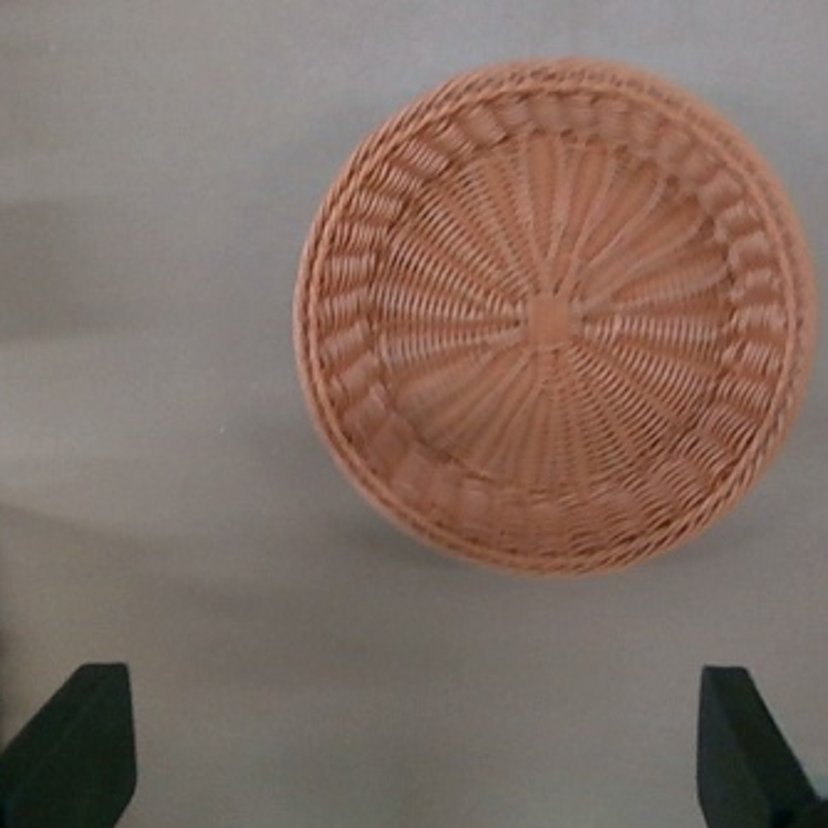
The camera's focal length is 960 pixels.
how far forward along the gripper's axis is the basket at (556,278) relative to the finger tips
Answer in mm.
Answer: Approximately 427 millimetres.
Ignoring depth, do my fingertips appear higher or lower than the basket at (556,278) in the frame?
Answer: Lower.
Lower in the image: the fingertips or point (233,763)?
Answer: Point (233,763).
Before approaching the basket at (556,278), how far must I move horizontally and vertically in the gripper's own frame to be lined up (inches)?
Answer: Right 2.0 inches, up 1.5 inches.
